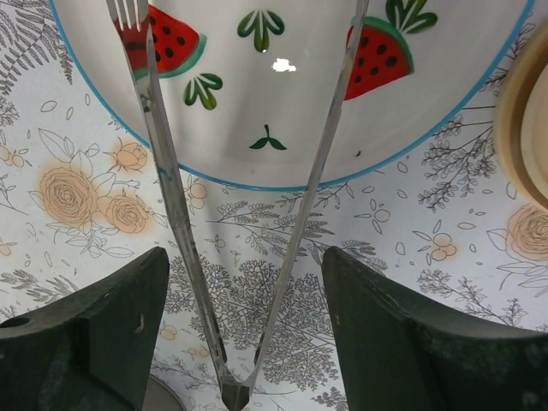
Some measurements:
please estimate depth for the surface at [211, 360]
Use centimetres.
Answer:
27.5 centimetres
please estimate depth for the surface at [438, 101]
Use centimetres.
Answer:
17.2 centimetres
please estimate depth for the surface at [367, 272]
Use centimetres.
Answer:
11.3 centimetres
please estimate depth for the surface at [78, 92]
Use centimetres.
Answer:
20.1 centimetres
